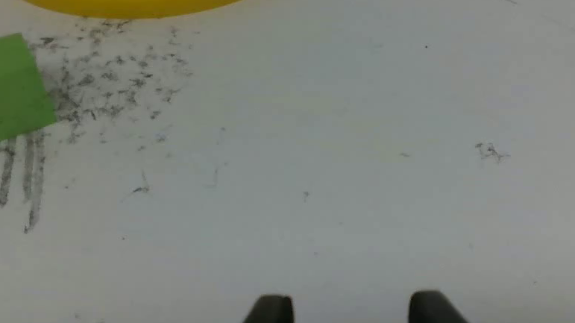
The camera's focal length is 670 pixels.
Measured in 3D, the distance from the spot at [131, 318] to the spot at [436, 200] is 0.135 m.
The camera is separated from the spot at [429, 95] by 0.348 m.
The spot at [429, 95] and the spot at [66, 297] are 0.199 m apart.
